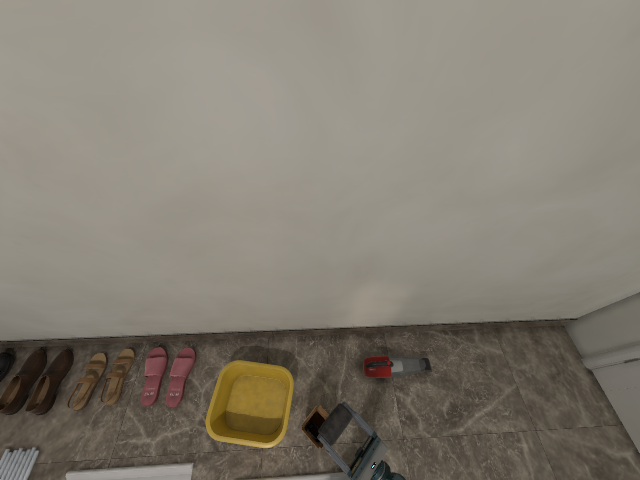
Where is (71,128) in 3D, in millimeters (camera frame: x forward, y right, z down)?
(467, -433, -194)

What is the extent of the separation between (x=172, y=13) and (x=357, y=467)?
3.512 ft

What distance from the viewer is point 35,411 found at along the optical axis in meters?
1.229

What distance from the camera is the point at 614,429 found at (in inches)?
52.63

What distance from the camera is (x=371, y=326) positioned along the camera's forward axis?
4.849 ft

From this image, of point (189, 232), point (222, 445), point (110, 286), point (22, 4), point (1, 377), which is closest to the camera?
point (22, 4)

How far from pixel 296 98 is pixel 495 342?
175.2 centimetres

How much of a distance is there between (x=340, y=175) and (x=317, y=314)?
866 mm

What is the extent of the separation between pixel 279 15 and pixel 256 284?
2.660ft

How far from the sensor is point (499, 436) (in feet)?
4.267

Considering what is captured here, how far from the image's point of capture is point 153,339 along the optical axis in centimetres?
144.7

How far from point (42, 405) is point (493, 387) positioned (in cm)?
222.4

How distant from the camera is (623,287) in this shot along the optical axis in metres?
1.207

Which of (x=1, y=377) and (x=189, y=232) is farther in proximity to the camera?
(x=1, y=377)

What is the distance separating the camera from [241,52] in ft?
1.269

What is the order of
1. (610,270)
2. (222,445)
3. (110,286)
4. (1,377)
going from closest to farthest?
1. (110,286)
2. (610,270)
3. (222,445)
4. (1,377)

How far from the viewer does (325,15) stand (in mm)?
357

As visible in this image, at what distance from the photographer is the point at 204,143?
50.4cm

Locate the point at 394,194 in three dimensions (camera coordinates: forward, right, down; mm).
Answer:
(642, 179, -109)

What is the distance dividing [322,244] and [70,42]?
2.052 feet

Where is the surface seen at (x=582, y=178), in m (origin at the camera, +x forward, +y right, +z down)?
(0.631, 0.618, -0.145)

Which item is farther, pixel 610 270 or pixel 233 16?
pixel 610 270

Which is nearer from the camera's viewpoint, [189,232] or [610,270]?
[189,232]
